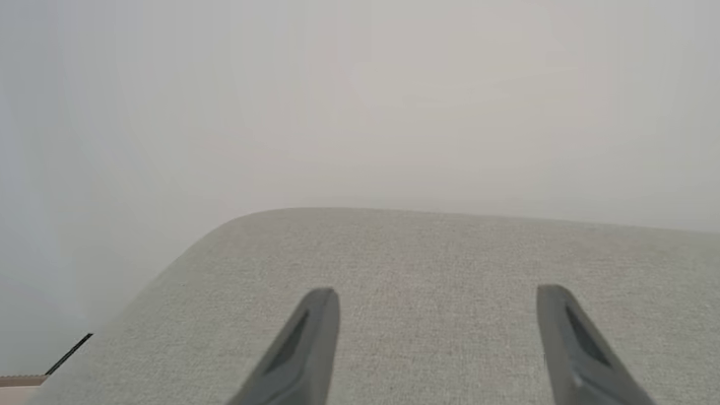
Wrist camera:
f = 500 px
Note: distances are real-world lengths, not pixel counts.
### Tell me the distance between pixel x=321, y=215 and pixel x=108, y=343.
220 millimetres

### Give an estimate of the distance between pixel x=39, y=37 and pixel x=549, y=187.
681 millimetres

### Say the depth of pixel x=475, y=323.
334 millimetres

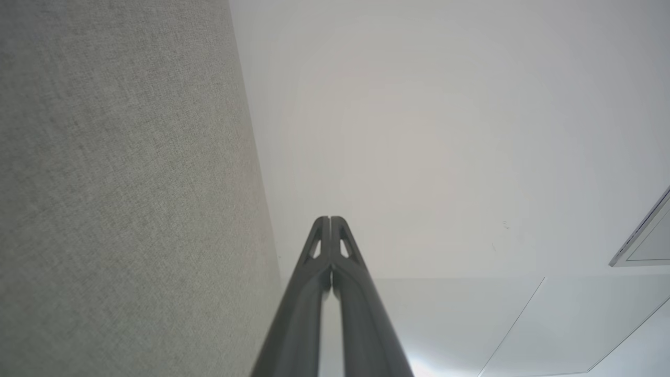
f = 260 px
### Tell me the distance between pixel x=192, y=58 and pixel x=159, y=48.
46 millimetres

### Give an estimate of the distance between pixel x=98, y=182 and pixel x=62, y=179.
19 millimetres

### Say the depth of pixel x=238, y=90.
344 millimetres

